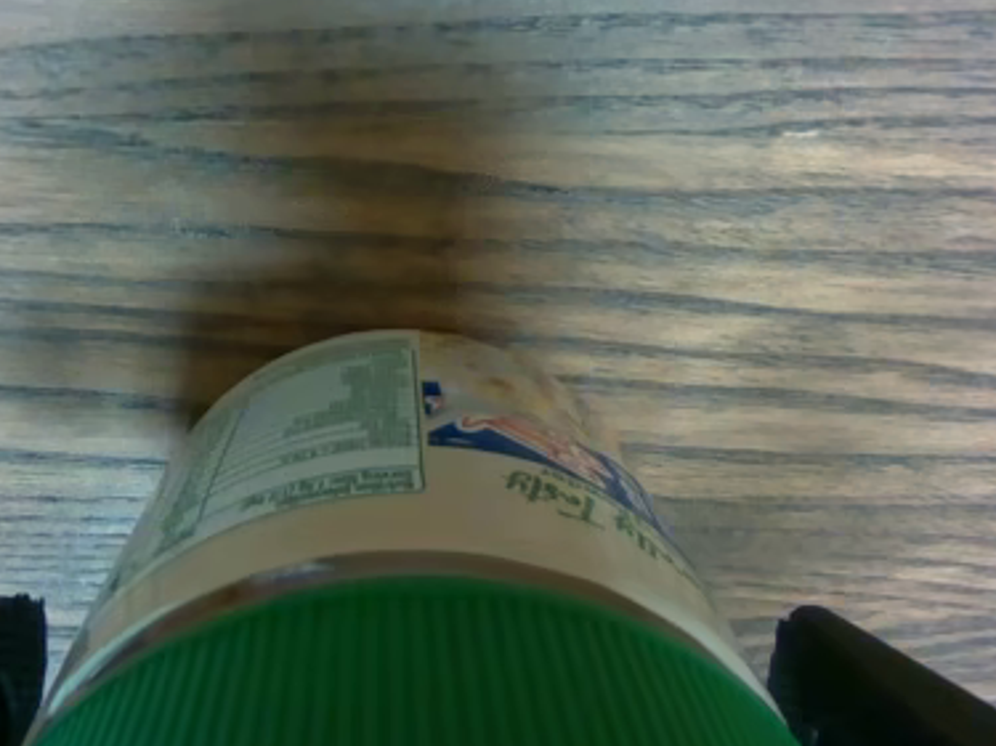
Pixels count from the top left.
<question>Quick check: is the green cap at [399, 694] within 100 millimeters of the fingertips on the gripper, as the crow flies? True or false?</question>
<answer>True.</answer>
<question>Is the green-lidded jar at [405, 627] at a distance of at most 30 millimeters from the gripper's fingertips, in a straight line? True or false?</question>
<answer>False.</answer>
